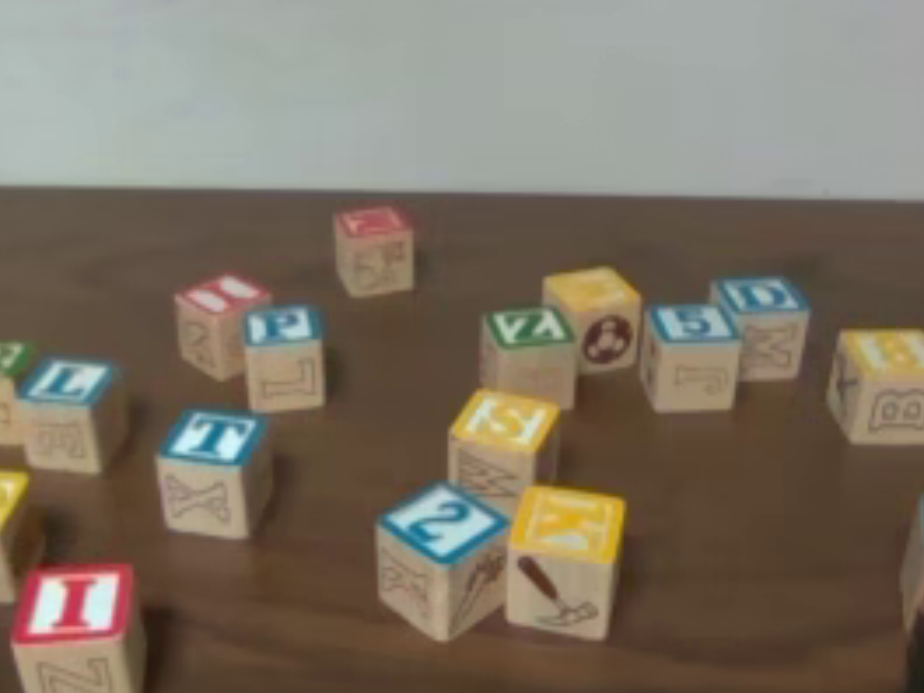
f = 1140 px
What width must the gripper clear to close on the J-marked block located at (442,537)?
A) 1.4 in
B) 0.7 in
A) 1.4 in
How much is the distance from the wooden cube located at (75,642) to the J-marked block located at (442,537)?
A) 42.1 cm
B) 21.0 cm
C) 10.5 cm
C) 10.5 cm
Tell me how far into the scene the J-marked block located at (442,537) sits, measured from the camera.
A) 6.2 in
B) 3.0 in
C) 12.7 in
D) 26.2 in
C) 12.7 in
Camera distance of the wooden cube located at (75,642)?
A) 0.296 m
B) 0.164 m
A) 0.296 m
